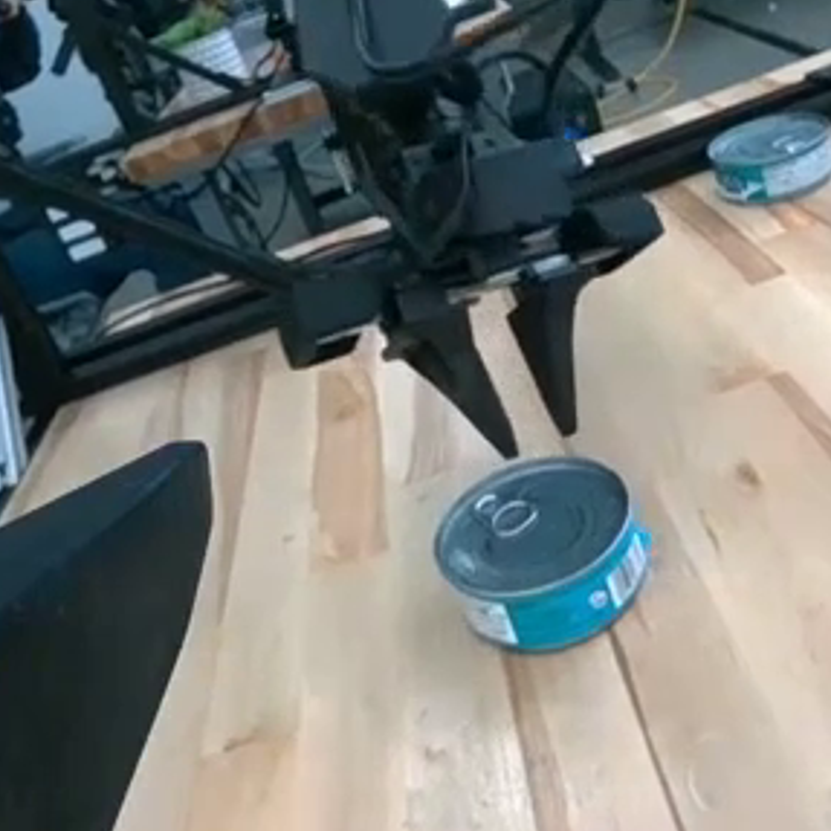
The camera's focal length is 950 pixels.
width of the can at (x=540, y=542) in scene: 7.7 cm.
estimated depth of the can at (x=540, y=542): 38.7 cm.
